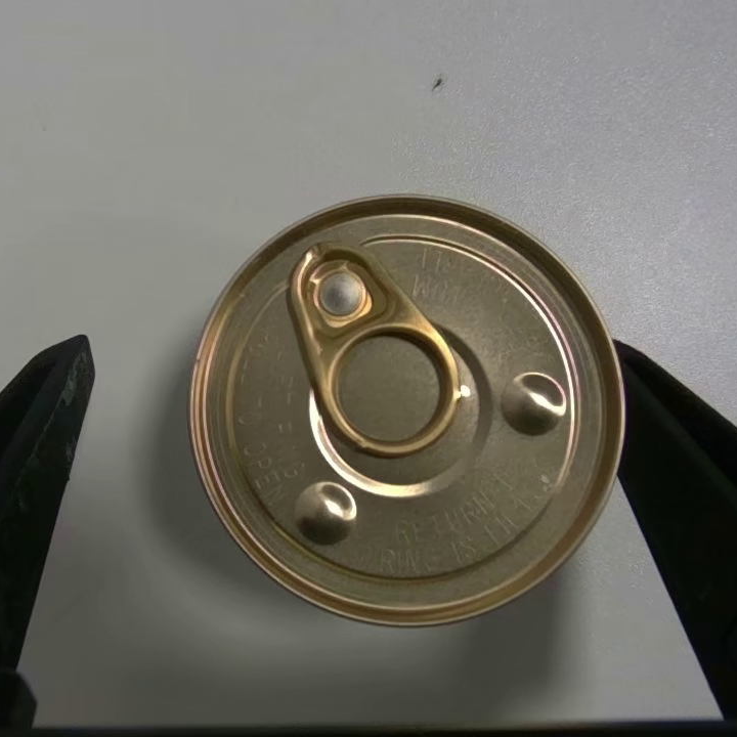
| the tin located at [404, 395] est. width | 6.6 cm |
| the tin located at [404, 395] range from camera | 10.5 cm |
